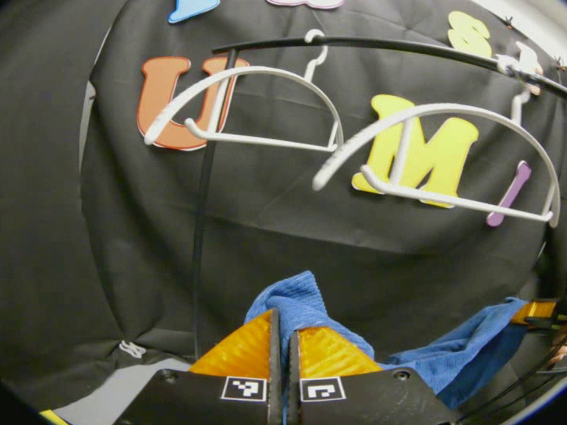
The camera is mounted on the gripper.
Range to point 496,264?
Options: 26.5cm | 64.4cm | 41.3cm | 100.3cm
64.4cm

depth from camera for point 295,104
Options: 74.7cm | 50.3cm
50.3cm

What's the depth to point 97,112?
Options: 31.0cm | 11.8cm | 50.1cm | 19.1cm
50.1cm

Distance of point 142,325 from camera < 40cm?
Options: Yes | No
No

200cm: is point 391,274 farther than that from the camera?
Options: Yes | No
No

